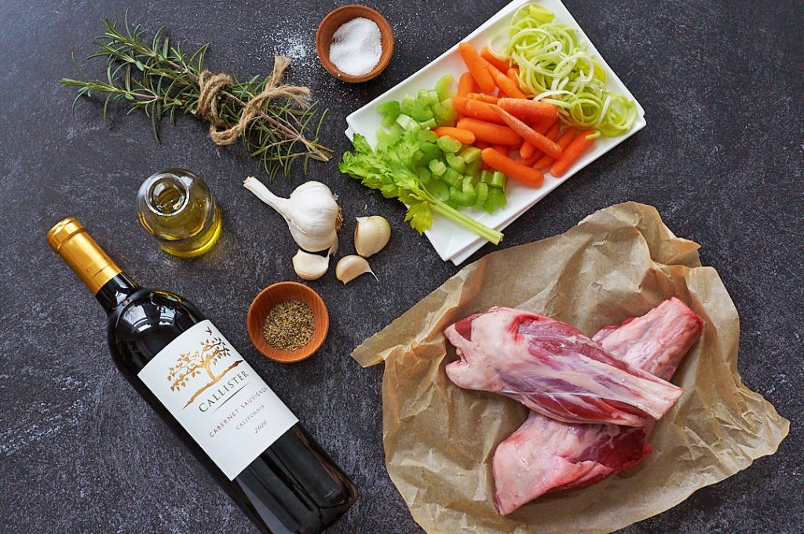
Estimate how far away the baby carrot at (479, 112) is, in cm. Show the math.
Edge pixels: (452, 104), (500, 114)
Real size ≈ 4.0 cm
Size in pixels = √((500 - 452)² + (114 - 104)²) = 49 px
Focal length ≈ 1110 px
Depth = focal length · real size / size in pixels = 1110 · 4.0 / 49 = 90.6 cm
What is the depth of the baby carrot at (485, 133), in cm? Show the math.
Edge pixels: (456, 125), (522, 140)
Real size ≈ 5.6 cm
Size in pixels = √((522 - 456)² + (140 - 125)²) = 68 px
Depth = focal length · real size / size in pixels = 1110 · 5.6 / 68 = 91.4 cm
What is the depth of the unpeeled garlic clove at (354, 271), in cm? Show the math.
Edge pixels: (336, 278), (378, 278)
Real size ≈ 3.5 cm
Size in pixels = 378 - 336 = 42 px
Depth = focal length · real size / size in pixels = 1110 · 3.5 / 42 = 92.5 cm
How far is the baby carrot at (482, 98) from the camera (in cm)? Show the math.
Edge pixels: (468, 94), (497, 101)
Real size ≈ 2.5 cm
Size in pixels = √((497 - 468)² + (101 - 94)²) = 30 px
Depth = focal length · real size / size in pixels = 1110 · 2.5 / 30 = 92.5 cm
